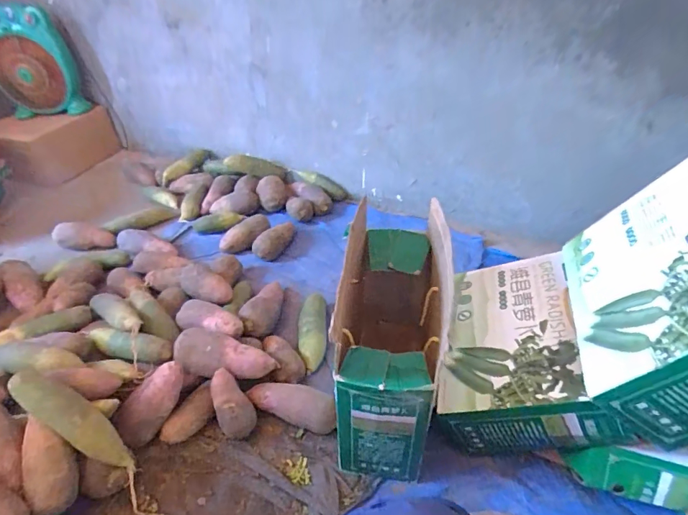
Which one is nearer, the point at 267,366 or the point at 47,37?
the point at 267,366

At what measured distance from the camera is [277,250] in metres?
1.140

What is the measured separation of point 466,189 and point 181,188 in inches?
35.33

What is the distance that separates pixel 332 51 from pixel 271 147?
0.395 m

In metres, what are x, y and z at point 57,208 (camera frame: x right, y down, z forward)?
(-0.937, -0.161, 1.380)

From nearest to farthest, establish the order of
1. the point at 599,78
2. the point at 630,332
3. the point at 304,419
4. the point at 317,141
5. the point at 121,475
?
the point at 630,332 < the point at 121,475 < the point at 304,419 < the point at 599,78 < the point at 317,141

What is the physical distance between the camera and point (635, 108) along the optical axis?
88.7 cm

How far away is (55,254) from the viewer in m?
1.139

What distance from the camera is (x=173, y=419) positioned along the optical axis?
2.457 ft

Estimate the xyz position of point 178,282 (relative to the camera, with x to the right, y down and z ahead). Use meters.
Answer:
(-0.385, 0.058, 0.982)

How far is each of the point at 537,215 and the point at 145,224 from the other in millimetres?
1128

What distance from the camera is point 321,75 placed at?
1.192 meters

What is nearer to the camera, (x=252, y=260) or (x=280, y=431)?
(x=280, y=431)

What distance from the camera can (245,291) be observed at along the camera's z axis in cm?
102.2

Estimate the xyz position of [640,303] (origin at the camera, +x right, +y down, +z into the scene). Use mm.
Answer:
(368, 57, 522)

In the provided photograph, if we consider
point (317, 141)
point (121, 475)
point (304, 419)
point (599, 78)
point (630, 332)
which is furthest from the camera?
point (317, 141)

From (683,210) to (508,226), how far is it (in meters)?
0.614

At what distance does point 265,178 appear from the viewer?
4.387 feet

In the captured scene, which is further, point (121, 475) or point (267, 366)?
point (267, 366)

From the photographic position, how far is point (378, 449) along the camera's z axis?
653 millimetres

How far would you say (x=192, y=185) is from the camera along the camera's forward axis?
1376 millimetres

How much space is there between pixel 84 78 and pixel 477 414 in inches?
57.77

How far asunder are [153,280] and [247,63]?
0.650m
